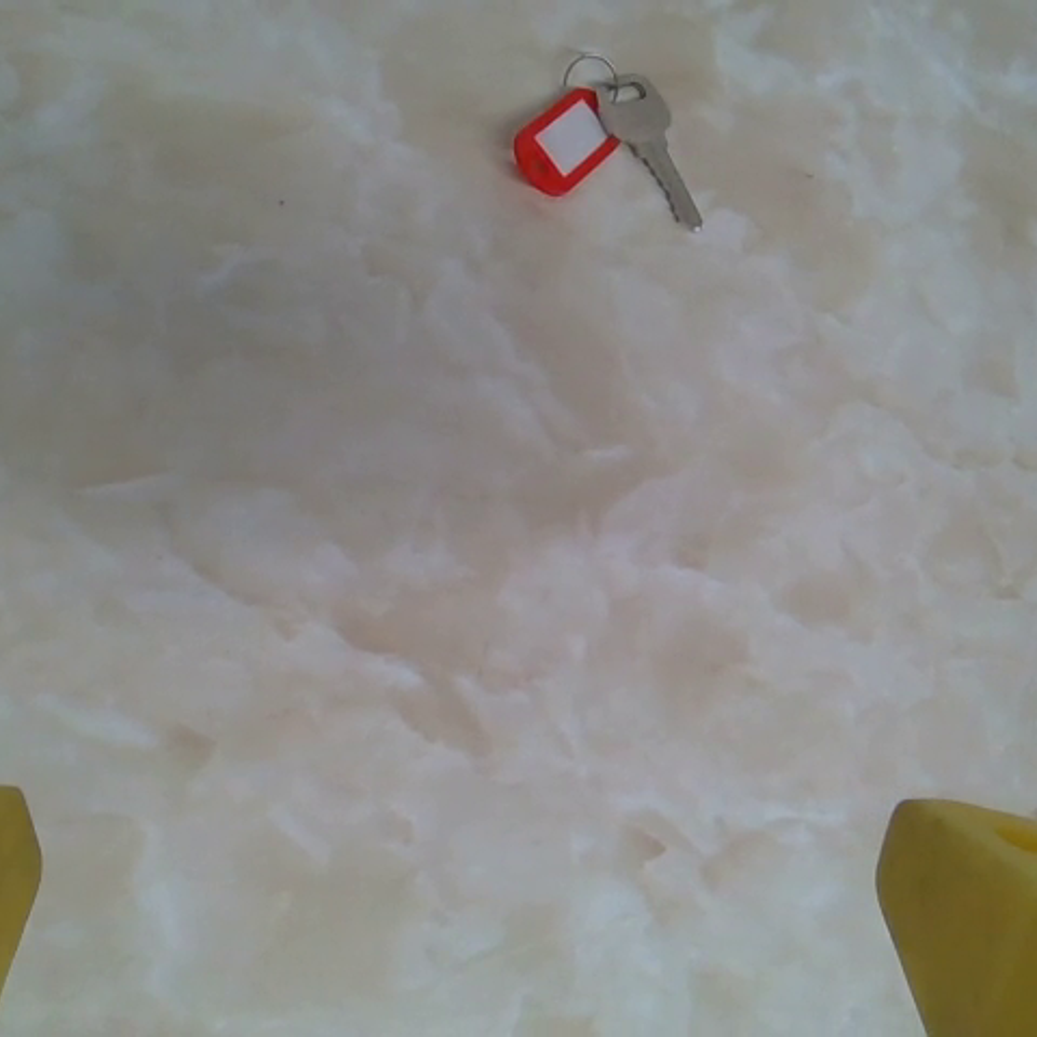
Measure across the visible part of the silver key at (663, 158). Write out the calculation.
Actual size ≈ 5.0 cm
Endpoints: (613, 82), (701, 214)
Apparent size = √((701 − 613)² + (214 − 82)²) = 159 px
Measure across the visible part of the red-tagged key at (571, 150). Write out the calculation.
Actual size ≈ 2.1 cm
Endpoints: (543, 115), (589, 172)
Apparent size = √((589 − 543)² + (172 − 115)²) = 73 px
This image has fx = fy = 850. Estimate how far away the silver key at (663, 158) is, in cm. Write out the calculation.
Depth = focal length × actual size / apparent size = 850 × 5.0 / 159 = 26.7 cm
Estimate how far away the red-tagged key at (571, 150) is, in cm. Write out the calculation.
Depth = focal length × actual size / apparent size = 850 × 2.1 / 73 = 24.5 cm
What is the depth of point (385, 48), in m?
0.25
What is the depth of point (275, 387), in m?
0.23
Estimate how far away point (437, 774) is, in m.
0.22
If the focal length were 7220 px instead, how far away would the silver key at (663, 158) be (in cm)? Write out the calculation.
Depth = focal length × actual size / apparent size = 7220 × 5.0 / 159 = 227.0 cm
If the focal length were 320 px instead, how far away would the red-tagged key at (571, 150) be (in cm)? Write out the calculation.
Depth = focal length × actual size / apparent size = 320 × 2.1 / 73 = 9.2 cm
